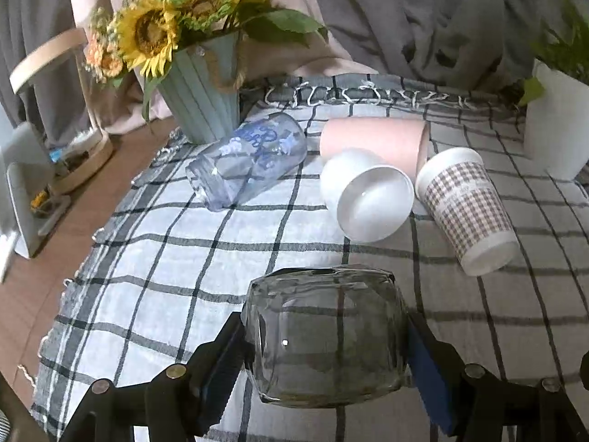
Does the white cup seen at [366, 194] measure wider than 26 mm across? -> Yes
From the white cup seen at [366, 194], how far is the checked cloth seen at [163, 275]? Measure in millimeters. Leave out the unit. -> 192
